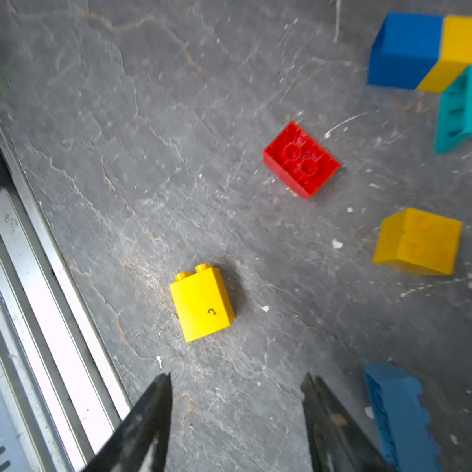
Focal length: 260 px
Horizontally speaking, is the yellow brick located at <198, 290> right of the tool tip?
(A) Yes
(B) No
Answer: B
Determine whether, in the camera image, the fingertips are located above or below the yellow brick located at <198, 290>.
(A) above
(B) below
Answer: B
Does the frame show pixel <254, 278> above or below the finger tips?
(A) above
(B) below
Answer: A
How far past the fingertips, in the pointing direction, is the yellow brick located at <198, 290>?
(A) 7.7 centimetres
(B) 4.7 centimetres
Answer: A
